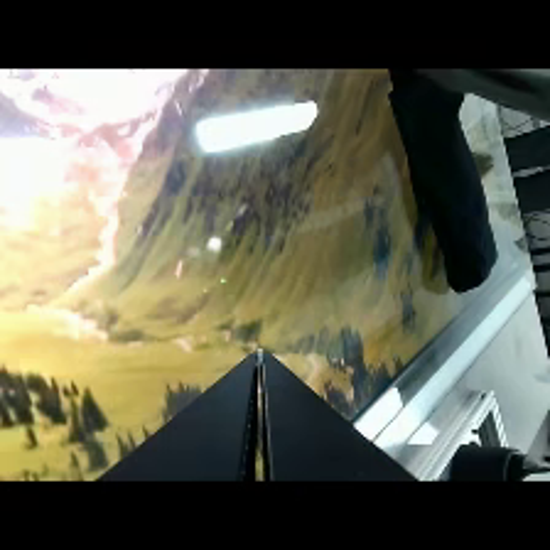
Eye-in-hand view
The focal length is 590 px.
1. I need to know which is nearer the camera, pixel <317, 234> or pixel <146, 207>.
Pixel <317, 234> and pixel <146, 207> differ in depth, and the closer of them is pixel <146, 207>.
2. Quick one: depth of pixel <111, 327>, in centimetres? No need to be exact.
The camera sees pixel <111, 327> at a depth of 43 centimeters.
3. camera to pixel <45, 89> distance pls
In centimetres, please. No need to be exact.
The camera sees pixel <45, 89> at a depth of 41 centimeters.
